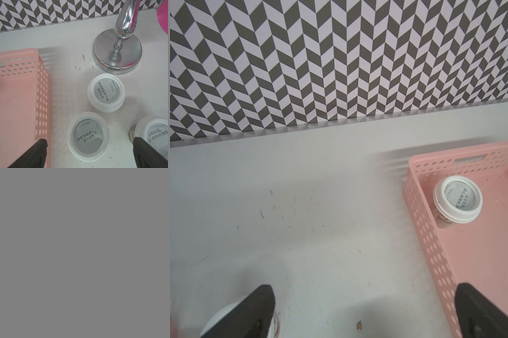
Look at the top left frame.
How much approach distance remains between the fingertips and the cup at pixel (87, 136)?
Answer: About 4.8 cm, forward only.
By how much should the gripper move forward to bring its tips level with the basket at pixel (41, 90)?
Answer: That'd be 11.2 cm.
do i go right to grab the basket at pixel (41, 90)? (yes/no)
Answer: no
